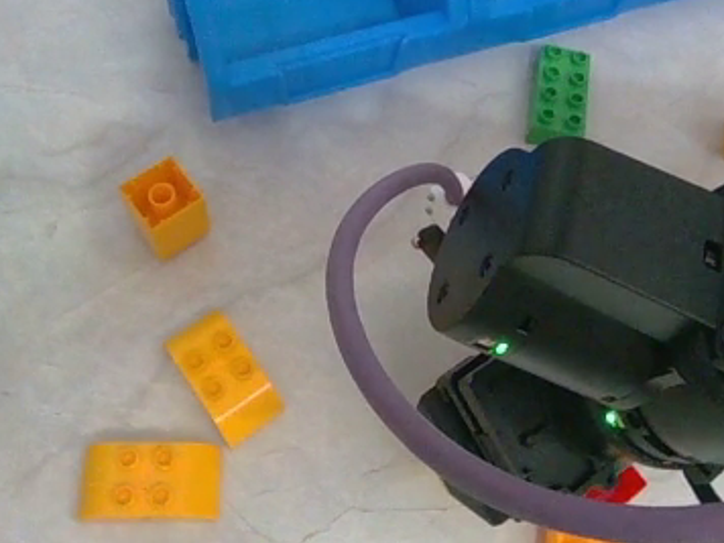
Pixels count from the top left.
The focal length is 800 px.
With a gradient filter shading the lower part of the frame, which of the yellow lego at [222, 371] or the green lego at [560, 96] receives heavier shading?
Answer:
the yellow lego
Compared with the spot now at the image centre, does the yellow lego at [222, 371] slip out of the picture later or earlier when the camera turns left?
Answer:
later
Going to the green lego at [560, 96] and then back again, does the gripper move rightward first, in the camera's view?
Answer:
yes
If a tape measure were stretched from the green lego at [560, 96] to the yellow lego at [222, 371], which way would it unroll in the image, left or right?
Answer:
left
